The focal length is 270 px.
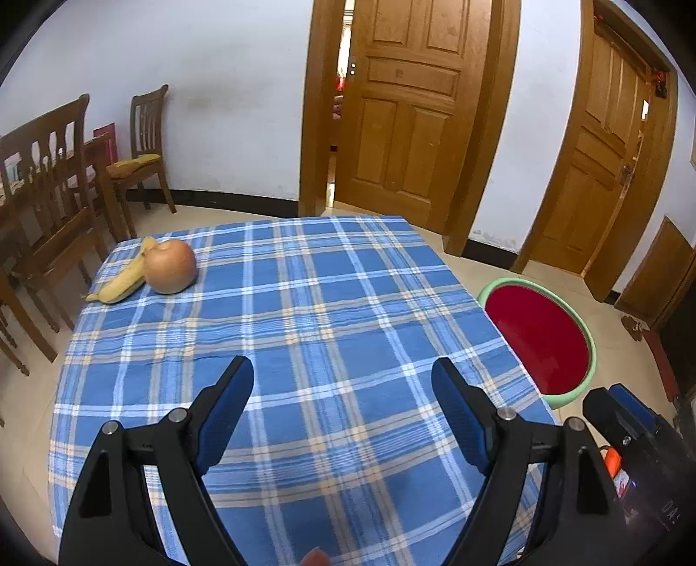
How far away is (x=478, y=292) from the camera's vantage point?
4.084 feet

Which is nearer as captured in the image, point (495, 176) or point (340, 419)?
point (340, 419)

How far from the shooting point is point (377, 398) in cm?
22.9

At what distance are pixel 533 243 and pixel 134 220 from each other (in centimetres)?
266.8

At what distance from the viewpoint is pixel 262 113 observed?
115.9 centimetres

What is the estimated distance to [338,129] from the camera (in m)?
1.482

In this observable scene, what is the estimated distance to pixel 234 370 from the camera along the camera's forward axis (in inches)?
3.85

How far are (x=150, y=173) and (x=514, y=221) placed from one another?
2171 millimetres

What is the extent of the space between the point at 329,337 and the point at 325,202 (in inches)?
60.21

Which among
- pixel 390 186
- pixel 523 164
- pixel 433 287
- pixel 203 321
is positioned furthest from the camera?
pixel 390 186

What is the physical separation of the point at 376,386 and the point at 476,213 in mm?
1309

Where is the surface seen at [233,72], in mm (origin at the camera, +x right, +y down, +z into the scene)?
(-604, -1165, 1000)

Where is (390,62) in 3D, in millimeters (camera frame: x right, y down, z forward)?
(257, -1268, 1092)

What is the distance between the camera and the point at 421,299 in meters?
0.336

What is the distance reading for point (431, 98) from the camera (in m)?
1.140

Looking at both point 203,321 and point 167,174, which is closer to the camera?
point 203,321

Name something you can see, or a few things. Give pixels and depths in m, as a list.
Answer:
- banana peel (122, 283): 0.260 m
- blue plaid tablecloth (331, 305): 0.311 m
- apple (170, 267): 0.263 m

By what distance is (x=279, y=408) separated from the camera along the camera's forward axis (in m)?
0.211
